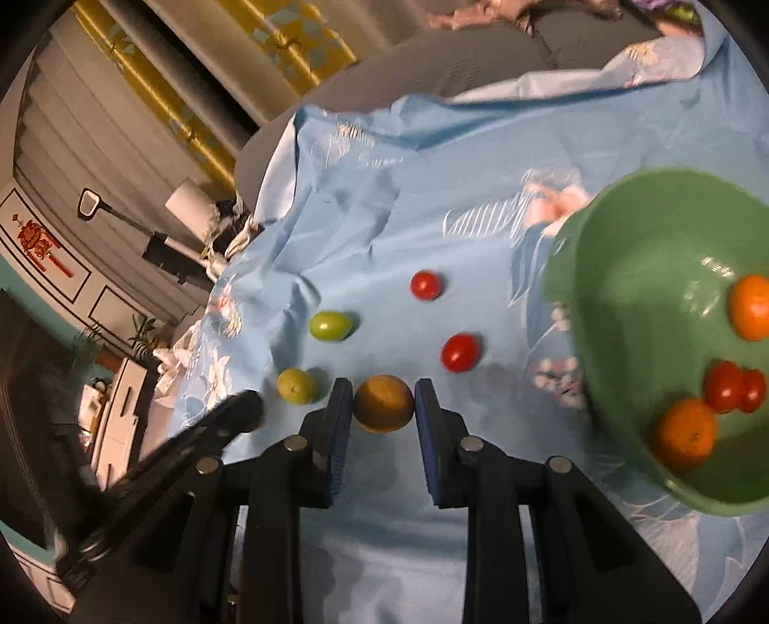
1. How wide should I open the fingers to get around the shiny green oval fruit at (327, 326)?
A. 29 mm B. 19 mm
A. 29 mm
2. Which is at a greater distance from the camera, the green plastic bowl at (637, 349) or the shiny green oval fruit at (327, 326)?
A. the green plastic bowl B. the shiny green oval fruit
B. the shiny green oval fruit
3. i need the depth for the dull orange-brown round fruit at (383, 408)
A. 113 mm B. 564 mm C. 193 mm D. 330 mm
A. 113 mm
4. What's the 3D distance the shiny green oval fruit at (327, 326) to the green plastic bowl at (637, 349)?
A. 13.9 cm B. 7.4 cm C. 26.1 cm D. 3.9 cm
C. 26.1 cm
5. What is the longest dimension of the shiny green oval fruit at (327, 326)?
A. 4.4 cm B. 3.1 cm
A. 4.4 cm
